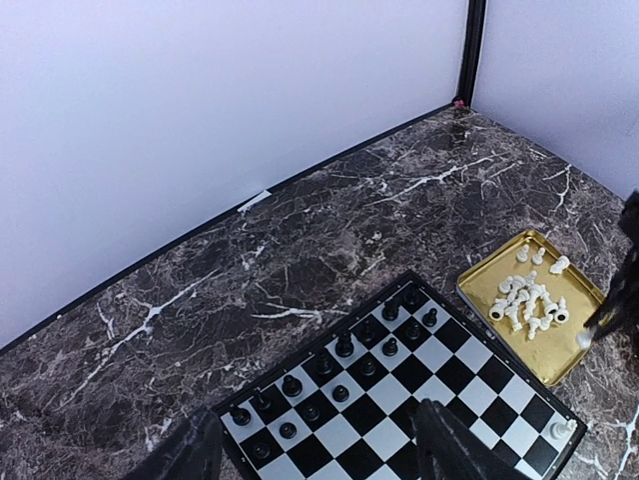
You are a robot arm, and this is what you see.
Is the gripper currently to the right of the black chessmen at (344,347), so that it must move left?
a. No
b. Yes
a
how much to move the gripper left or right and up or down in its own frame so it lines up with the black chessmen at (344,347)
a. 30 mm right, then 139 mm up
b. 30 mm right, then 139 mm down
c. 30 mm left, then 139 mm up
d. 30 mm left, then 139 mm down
b
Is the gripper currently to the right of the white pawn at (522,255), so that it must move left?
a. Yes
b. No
b
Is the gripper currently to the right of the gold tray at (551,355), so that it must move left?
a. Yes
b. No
b
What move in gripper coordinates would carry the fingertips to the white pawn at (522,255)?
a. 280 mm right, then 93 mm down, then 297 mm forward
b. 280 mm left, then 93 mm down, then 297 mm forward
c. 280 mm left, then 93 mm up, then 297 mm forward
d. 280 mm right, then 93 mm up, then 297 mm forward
a
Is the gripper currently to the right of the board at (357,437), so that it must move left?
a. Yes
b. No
b
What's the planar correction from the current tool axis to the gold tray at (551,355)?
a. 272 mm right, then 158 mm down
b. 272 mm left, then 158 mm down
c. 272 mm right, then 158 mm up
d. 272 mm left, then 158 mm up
a
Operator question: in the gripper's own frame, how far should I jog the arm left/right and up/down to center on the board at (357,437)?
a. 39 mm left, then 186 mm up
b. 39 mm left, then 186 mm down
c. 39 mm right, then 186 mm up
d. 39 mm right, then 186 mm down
d
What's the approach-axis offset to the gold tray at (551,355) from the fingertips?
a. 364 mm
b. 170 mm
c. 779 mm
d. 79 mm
b
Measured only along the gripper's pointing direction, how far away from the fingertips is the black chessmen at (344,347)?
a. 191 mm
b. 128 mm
a
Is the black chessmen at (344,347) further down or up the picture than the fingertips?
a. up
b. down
a
